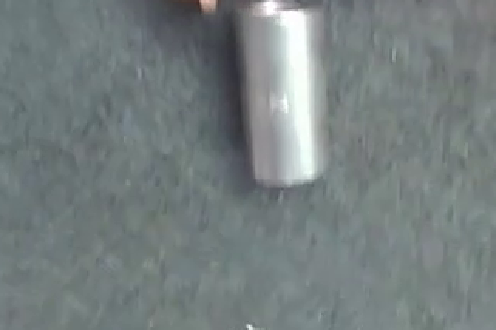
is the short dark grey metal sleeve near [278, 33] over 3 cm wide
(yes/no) no
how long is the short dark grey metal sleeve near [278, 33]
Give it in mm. 38
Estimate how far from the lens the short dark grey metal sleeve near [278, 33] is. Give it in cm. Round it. 14
